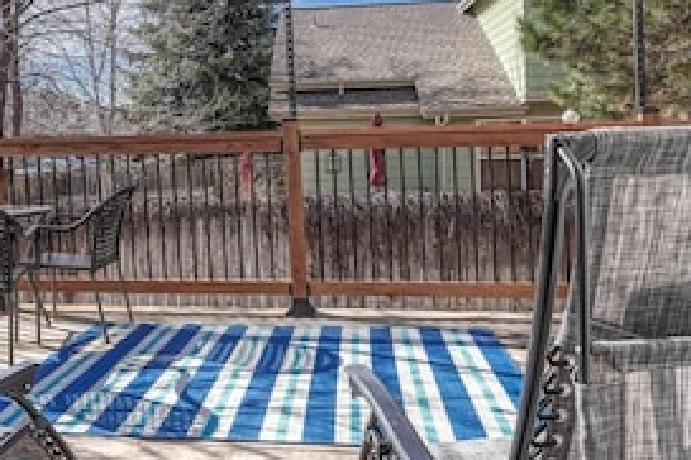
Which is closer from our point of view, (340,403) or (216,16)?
(340,403)

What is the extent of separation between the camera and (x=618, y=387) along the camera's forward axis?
1129 millimetres

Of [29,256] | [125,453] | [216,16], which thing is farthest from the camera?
[216,16]

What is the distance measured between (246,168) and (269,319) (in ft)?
3.18

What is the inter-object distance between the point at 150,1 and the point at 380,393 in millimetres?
10797

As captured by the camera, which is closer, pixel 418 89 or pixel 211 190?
pixel 211 190

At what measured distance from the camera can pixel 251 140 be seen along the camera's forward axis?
4506 mm

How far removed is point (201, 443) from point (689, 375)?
207 centimetres

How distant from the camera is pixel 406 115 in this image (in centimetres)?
1377

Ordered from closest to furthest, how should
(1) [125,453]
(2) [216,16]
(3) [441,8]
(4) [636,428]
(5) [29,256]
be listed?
1. (4) [636,428]
2. (1) [125,453]
3. (5) [29,256]
4. (2) [216,16]
5. (3) [441,8]

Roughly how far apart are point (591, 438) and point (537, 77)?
40.2 feet

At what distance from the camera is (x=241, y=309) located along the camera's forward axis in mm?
4848

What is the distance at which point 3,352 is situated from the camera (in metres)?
3.90

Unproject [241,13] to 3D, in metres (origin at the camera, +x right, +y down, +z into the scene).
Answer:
(-2.10, -4.33, 14.56)

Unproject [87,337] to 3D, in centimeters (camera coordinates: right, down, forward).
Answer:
(-146, 60, 415)

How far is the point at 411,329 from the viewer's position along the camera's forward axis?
4.36 m

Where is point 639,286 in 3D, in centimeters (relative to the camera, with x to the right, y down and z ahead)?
(40, 7, 116)

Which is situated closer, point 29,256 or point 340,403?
point 340,403

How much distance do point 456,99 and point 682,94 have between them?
18.0 feet

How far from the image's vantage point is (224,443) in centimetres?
286

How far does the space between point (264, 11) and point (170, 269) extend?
1126cm

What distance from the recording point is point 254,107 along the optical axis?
48.4 feet

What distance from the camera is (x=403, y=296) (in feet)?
15.0
